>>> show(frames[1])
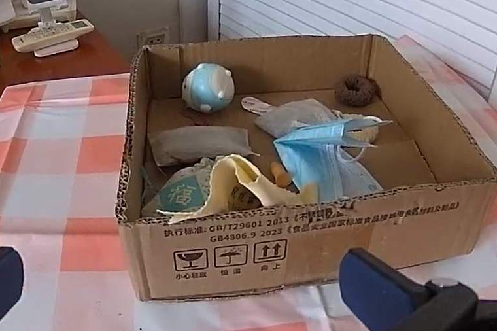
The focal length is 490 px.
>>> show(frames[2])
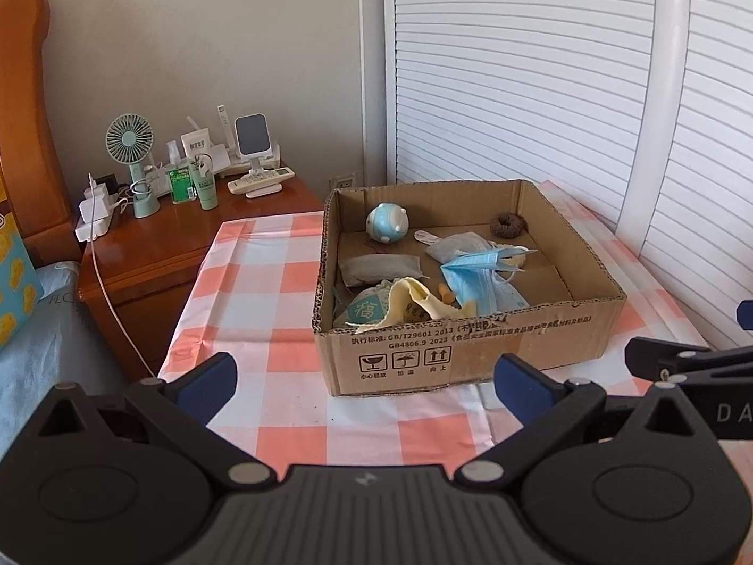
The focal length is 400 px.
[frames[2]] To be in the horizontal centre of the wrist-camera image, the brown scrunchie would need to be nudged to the left.
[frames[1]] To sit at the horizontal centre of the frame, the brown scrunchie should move left.
